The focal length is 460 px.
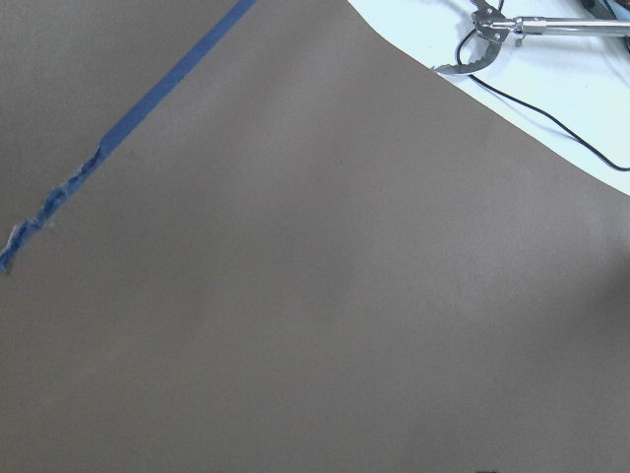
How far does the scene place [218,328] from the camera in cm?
24.7

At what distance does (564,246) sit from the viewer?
323mm

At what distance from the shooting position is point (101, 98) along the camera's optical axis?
27.7 cm

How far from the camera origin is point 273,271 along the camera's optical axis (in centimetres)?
26.5

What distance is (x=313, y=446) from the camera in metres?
0.238

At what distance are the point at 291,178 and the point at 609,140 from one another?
44.1 cm

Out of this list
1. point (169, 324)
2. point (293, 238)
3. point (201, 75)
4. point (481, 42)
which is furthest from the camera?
point (481, 42)

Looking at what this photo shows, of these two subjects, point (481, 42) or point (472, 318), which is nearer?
point (472, 318)

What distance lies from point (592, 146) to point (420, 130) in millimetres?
311

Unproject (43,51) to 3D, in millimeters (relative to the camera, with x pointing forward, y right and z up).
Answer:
(278, -166, 114)

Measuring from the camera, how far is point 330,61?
1.085ft

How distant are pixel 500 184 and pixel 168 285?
23.6 cm

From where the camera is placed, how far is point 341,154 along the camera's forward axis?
305mm

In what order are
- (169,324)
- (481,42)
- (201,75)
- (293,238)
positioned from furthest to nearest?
1. (481,42)
2. (201,75)
3. (293,238)
4. (169,324)

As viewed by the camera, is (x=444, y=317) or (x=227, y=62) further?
(x=227, y=62)

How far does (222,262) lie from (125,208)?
6.2 cm

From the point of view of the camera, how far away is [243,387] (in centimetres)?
24.0

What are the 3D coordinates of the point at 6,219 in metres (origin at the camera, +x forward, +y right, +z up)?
(0.240, -0.163, 0.010)

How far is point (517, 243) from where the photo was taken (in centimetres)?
31.4

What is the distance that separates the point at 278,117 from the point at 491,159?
0.159m

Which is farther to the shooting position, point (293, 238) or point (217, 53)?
point (217, 53)

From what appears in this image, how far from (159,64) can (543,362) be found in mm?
309

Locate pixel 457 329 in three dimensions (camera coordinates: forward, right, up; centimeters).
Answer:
(28.0, 8.7, -5.5)
